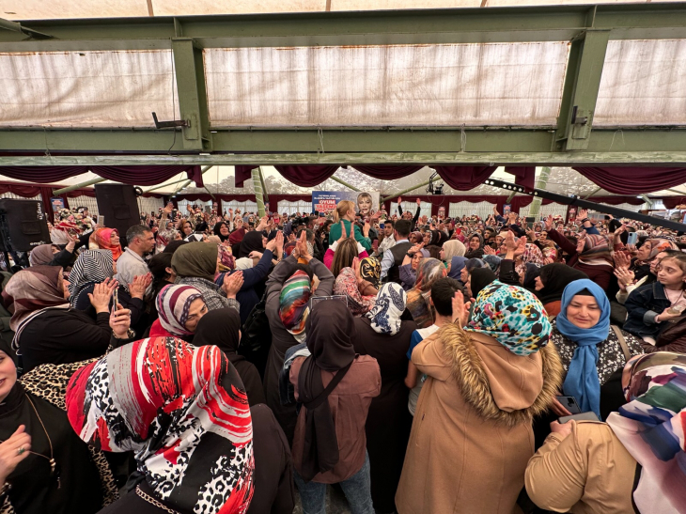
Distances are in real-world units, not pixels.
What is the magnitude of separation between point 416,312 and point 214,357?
199 centimetres

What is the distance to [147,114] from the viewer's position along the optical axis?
504 centimetres

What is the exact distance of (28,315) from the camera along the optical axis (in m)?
1.86

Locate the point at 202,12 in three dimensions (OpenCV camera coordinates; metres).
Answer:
(-2.32, -4.03, 4.60)

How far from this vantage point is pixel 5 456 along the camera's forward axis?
0.90 m

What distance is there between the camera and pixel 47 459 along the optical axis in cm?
118

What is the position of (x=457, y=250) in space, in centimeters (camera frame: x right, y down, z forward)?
(181, -10, 443)

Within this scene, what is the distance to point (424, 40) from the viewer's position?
4.61 m

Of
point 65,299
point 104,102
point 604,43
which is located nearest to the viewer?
point 65,299

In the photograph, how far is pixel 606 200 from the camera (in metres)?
17.9

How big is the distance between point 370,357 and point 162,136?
5.61 metres

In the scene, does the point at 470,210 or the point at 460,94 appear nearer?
the point at 460,94

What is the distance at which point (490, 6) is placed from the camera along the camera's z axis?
174 inches

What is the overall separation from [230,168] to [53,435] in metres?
20.1

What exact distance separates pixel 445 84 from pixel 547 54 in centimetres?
158

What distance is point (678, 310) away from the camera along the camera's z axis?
2.45m

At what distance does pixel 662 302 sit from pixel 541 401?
8.05 feet

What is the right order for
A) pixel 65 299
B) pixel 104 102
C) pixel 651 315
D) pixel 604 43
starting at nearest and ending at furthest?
pixel 65 299
pixel 651 315
pixel 604 43
pixel 104 102

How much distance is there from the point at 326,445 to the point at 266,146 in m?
4.95

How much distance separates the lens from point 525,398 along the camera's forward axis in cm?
129

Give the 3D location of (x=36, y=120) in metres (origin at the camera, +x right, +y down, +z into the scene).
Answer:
(-5.54, -2.46, 5.04)

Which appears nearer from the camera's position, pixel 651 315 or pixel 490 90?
pixel 651 315
